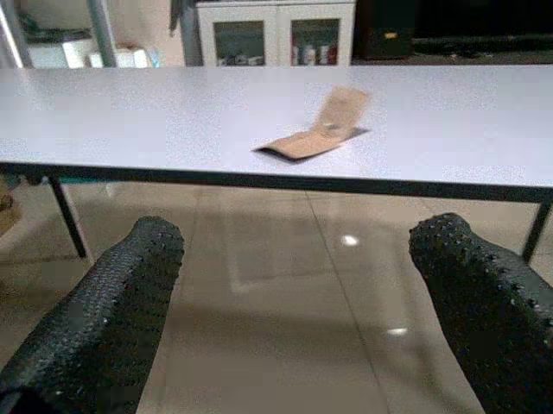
1. Would the surface at x=260, y=162 be more than 6 inches from the camera in this shot?
yes
2. Of the surface at x=511, y=326 and the surface at x=244, y=172, which sits deeper in the scene?
The surface at x=244, y=172, I'd say.
3. Any idea how far the surface at x=126, y=368 is from the surface at x=511, y=326?
Approximately 2.9 inches.
4. depth from camera for the surface at x=78, y=235
I'd estimate 44.5 inches.
